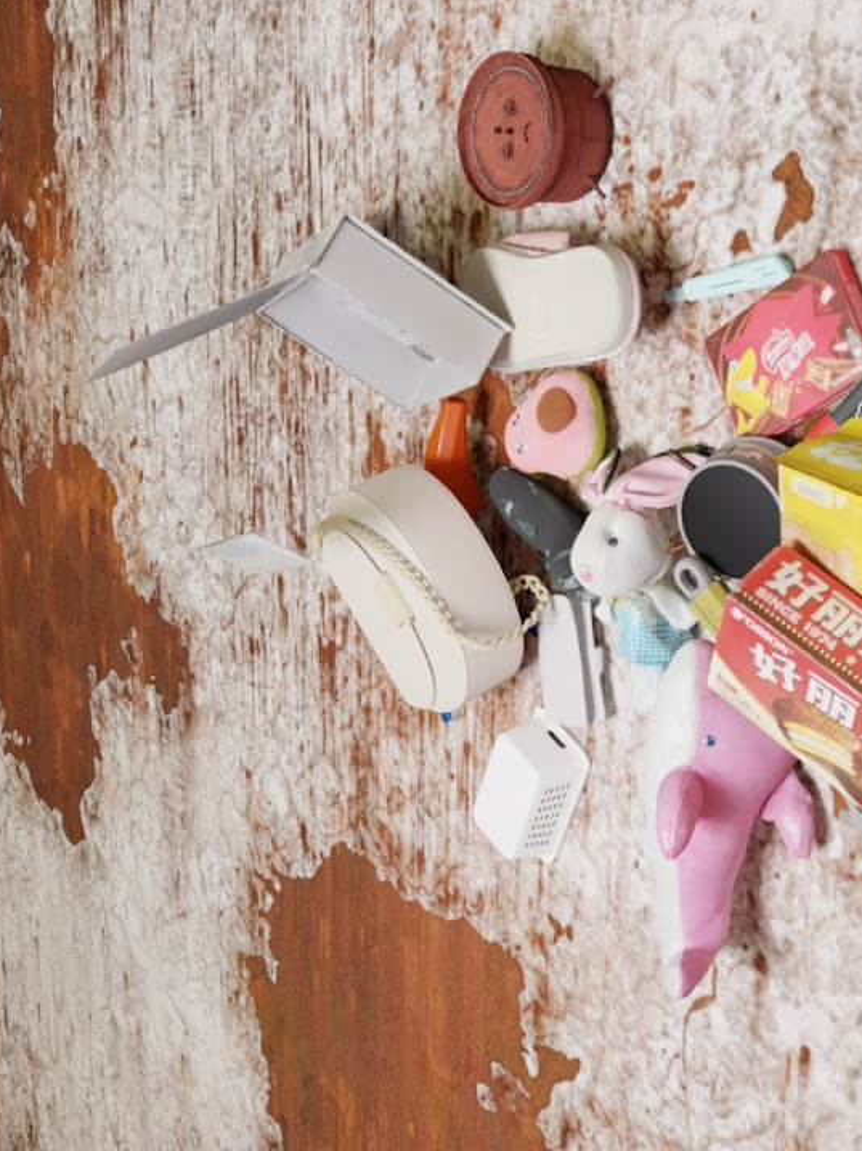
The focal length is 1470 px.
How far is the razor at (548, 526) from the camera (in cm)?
121.4
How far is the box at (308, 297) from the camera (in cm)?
116.0
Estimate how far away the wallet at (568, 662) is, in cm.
124.9
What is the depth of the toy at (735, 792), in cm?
108.4
